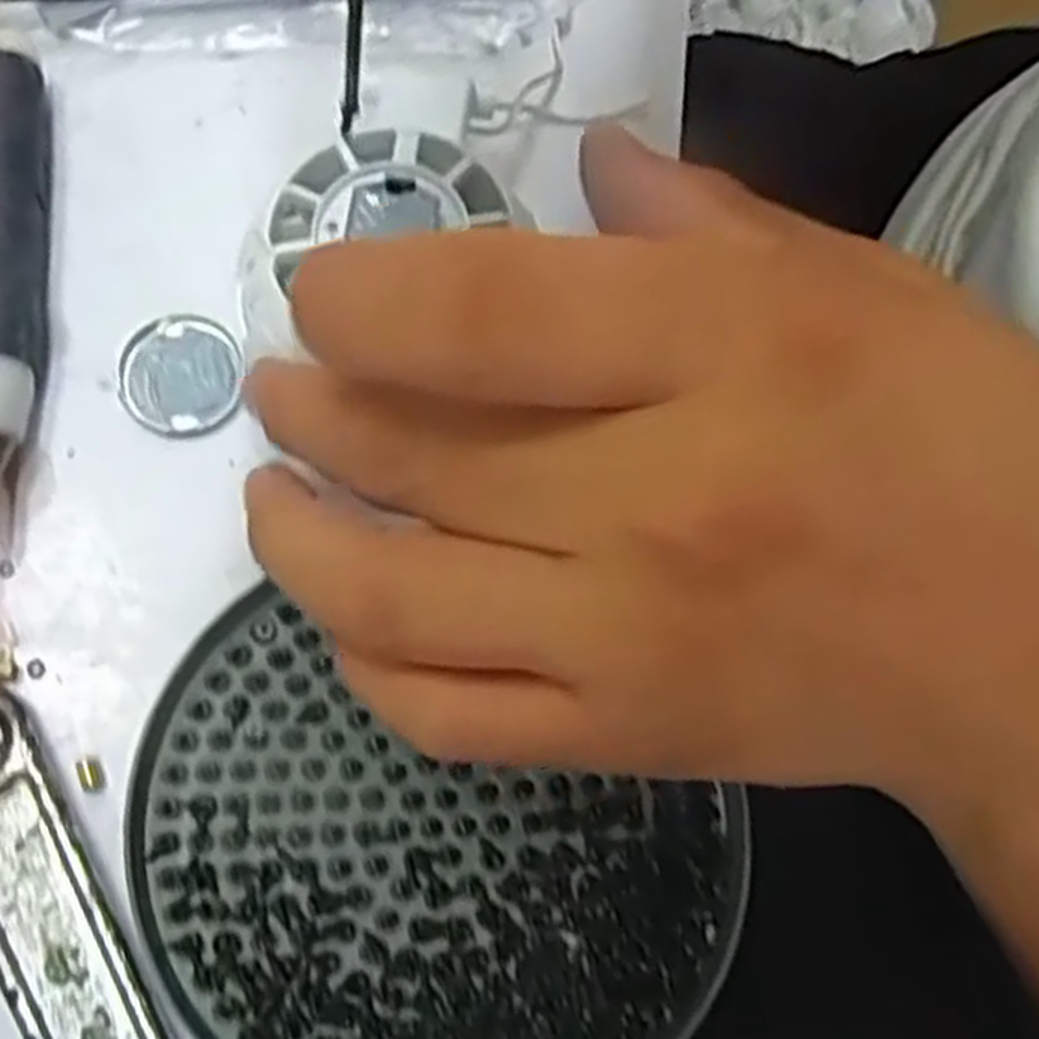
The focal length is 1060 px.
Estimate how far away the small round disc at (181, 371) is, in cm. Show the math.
Opposite edges: (117, 378), (243, 378)
Physical size ≈ 2.8 cm
Size in the image = 243 - 117 = 126 px
Depth = focal length × physical size / size in the image = 1060 × 2.8 / 126 = 23.6 cm
